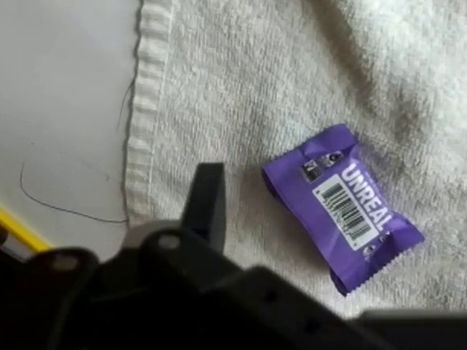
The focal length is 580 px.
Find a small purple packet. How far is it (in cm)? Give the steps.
Position in the image: (319, 179)
Endpoints: (300, 145), (383, 266)
Size in the image = √((383 − 300)² + (266 − 145)²) = 147 px
Real size ≈ 6.6 cm
Depth = focal length × real size / size in the image = 580 × 6.6 / 147 = 26.0 cm
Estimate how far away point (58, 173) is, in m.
0.32
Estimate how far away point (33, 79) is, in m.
0.30
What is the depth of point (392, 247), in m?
0.26
